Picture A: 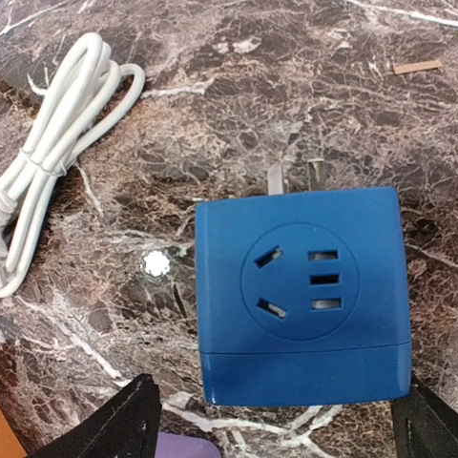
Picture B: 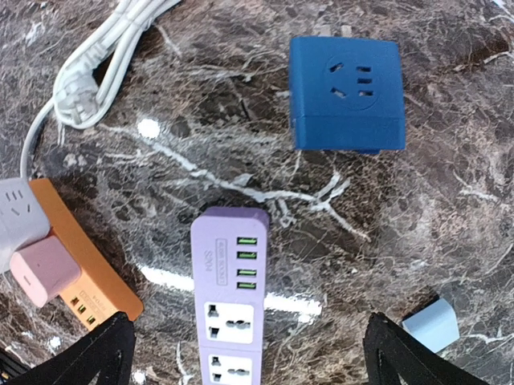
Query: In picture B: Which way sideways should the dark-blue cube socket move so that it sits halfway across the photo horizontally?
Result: left
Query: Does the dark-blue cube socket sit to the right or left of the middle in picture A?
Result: right
